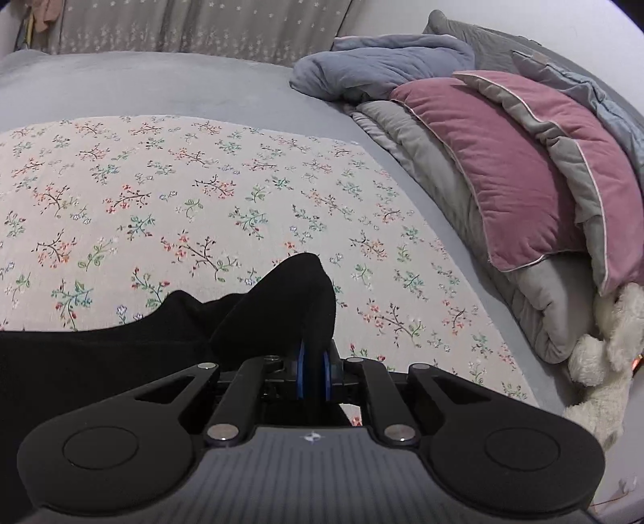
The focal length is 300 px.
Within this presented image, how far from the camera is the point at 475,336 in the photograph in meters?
0.314

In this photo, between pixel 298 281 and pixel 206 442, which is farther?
pixel 298 281

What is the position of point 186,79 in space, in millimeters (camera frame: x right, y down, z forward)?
(-319, -499, 589)

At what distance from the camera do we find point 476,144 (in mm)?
389

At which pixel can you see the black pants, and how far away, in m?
(160, 334), 0.189 m

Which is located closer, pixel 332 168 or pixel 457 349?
pixel 457 349

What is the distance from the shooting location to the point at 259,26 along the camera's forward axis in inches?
56.16

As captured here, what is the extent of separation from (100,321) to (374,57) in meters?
0.928

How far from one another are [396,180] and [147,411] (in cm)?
53.5

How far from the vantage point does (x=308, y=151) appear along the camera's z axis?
0.475 meters

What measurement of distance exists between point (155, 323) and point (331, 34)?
2226 mm

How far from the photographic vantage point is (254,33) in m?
1.464

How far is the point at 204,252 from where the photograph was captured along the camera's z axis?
26.0 centimetres

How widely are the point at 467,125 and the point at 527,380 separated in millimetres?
408

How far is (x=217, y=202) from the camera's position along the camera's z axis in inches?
12.21

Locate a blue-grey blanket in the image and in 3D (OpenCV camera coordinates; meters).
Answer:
(382,65), at (0.198, -0.597, 0.677)

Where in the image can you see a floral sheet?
[201, 193]

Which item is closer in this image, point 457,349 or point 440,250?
point 457,349

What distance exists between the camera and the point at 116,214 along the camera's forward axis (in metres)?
0.249

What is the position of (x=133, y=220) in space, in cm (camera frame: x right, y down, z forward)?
(-17.5, -5.6, 25.3)

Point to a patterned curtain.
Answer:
(201, 28)

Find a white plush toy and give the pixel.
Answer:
(607, 355)
